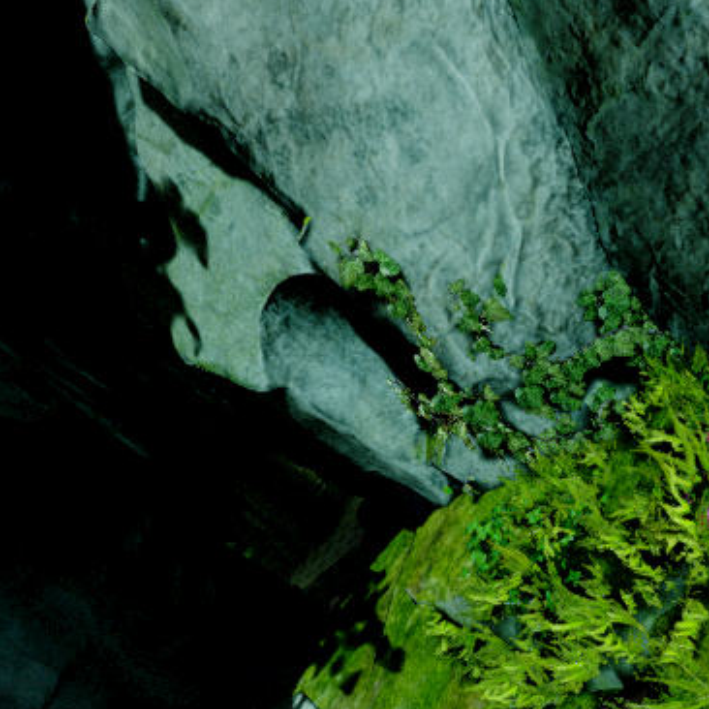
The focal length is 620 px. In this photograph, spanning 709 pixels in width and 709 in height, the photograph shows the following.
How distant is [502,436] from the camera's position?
14.4 feet

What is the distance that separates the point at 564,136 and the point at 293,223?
184 cm

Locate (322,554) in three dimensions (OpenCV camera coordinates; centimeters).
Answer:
(-171, 1126, 3331)

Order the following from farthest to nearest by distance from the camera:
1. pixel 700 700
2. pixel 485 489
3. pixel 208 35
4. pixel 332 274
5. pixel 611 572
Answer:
pixel 485 489
pixel 332 274
pixel 208 35
pixel 611 572
pixel 700 700

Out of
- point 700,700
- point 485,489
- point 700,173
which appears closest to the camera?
point 700,700

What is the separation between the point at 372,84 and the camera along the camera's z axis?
3550mm

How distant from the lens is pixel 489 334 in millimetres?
3987

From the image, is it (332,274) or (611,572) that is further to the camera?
(332,274)

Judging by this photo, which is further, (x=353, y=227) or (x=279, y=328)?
(x=279, y=328)

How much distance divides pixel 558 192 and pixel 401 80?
1037 millimetres

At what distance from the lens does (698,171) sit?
9.80 feet

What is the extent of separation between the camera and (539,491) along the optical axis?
13.5 ft

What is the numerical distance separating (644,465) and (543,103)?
6.99 feet

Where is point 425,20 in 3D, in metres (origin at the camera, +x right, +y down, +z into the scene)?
(0.37, -1.62, 3.37)

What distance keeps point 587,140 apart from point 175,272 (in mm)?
3396

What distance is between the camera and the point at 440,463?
501cm

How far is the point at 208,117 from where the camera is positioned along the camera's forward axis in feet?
13.5

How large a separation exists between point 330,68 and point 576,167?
1430mm

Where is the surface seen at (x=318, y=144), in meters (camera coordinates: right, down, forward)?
(-0.19, -1.18, 3.86)

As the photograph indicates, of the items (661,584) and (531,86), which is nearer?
(661,584)

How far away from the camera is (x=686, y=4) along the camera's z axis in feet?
8.57

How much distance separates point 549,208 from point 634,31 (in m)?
0.96

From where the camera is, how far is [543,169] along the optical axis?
3546 mm
